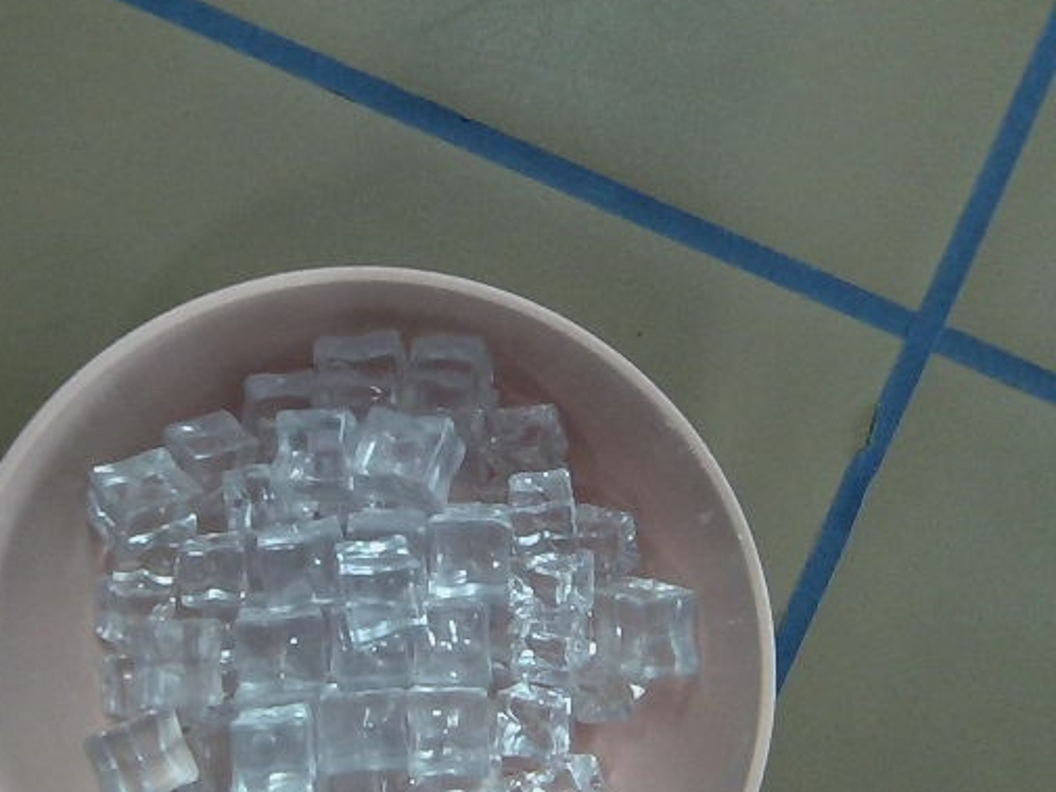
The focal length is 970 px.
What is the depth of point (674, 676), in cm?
27.1
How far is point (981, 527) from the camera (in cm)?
33.4
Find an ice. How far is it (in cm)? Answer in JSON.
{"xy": [143, 761], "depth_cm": 28.4}
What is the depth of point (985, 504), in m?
0.334
